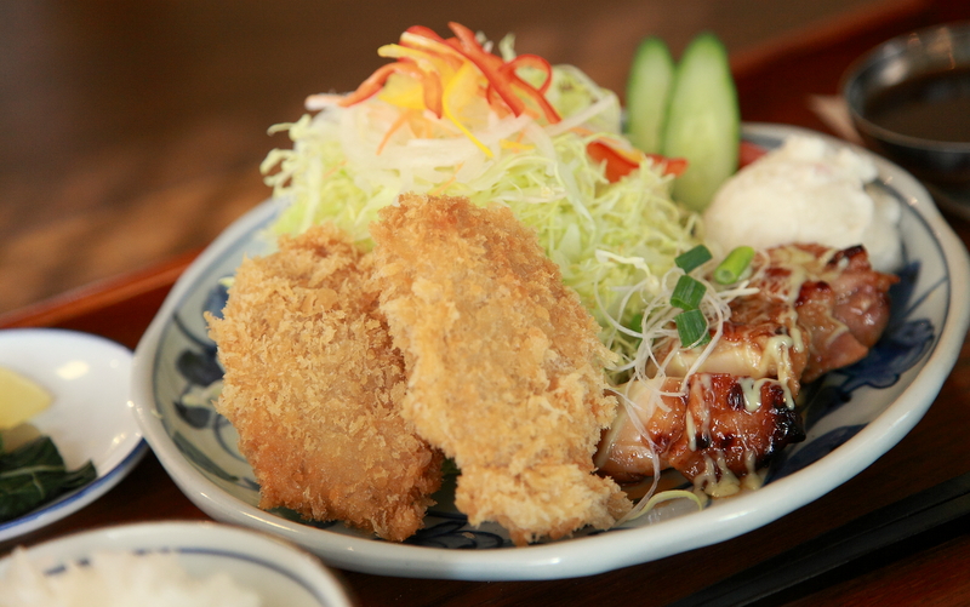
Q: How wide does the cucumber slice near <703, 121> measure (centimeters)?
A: 2.8
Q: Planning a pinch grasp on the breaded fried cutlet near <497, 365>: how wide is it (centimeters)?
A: 5.2
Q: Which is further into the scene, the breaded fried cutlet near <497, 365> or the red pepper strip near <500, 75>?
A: red pepper strip
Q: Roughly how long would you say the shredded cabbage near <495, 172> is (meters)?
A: 0.140
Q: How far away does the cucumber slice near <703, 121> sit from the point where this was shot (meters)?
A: 0.344
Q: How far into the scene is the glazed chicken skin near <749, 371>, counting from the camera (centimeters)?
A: 24.5
